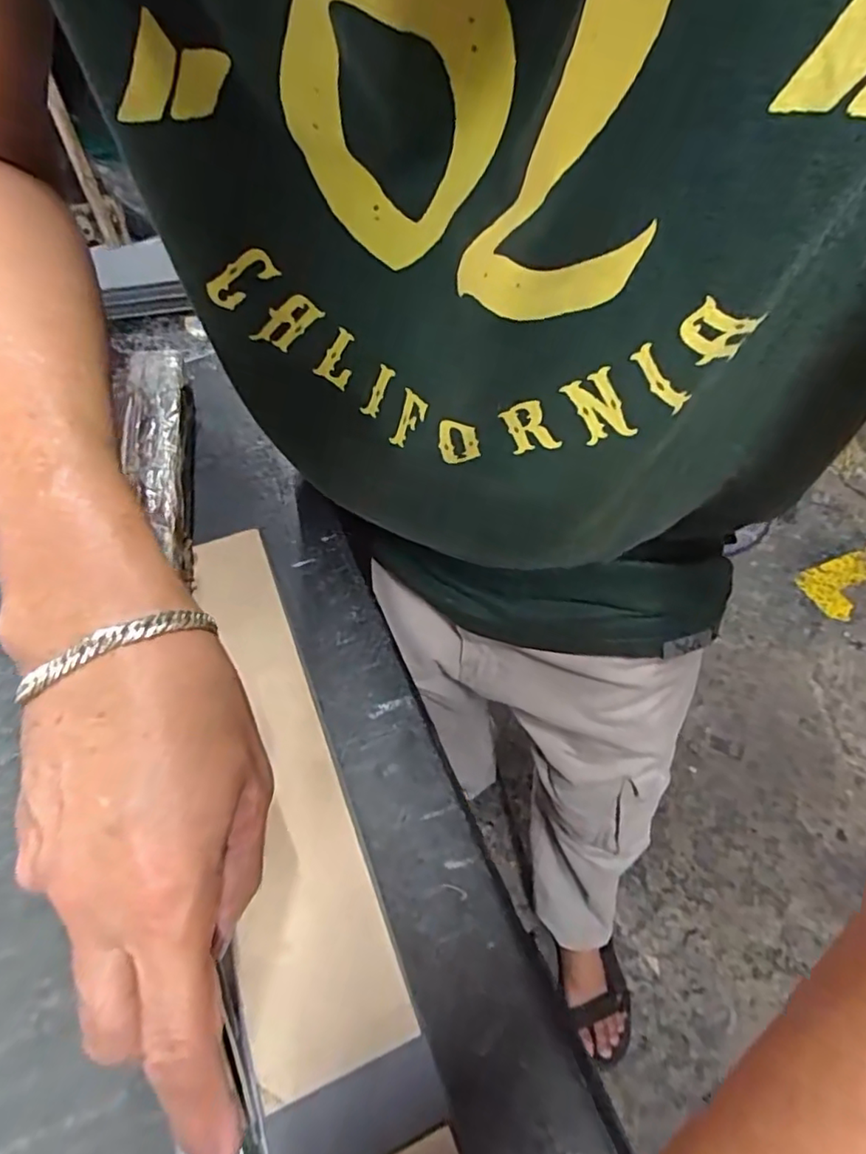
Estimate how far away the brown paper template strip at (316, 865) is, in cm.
29.5
